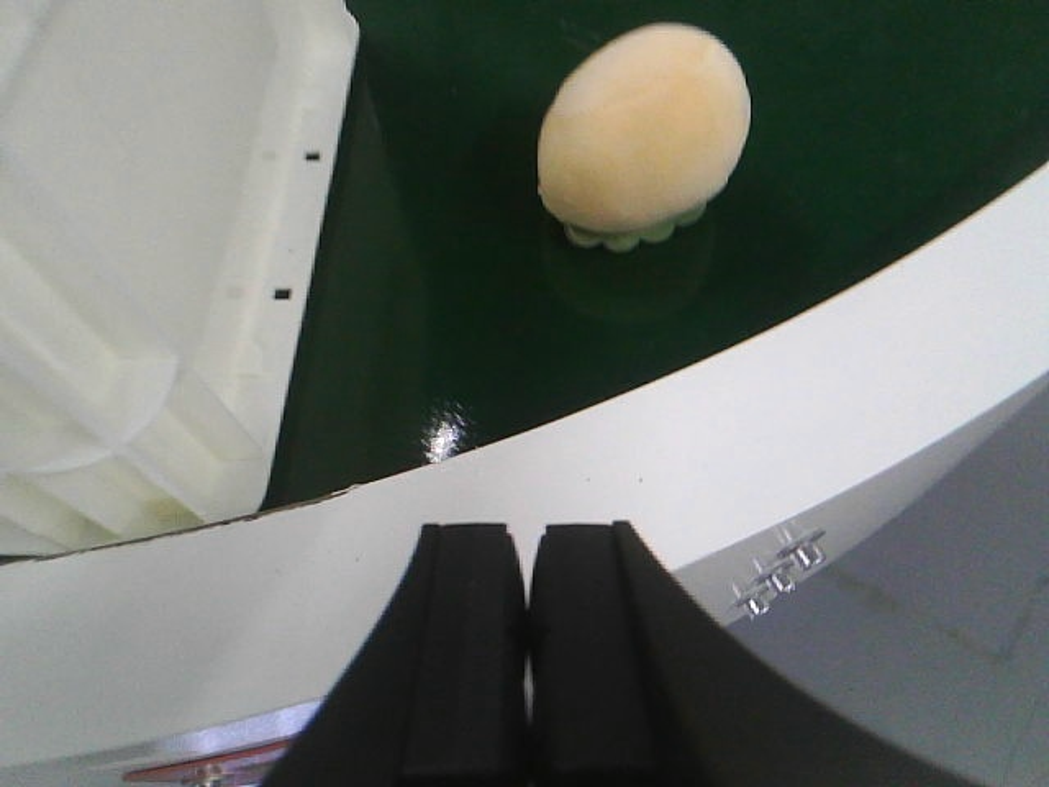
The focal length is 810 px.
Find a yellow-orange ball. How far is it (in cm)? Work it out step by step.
Pixel: (643, 123)
Opposite edges: (547, 211), (738, 64)
Size in pixels = √((738 − 547)² + (211 − 64)²) = 241 px
Physical size ≈ 9.8 cm
Distance from the camera = focal length × physical size / size in pixels = 810 × 9.8 / 241 = 32.9 cm
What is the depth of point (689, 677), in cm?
7.6
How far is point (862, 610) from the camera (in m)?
1.06
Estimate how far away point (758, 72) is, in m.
0.44
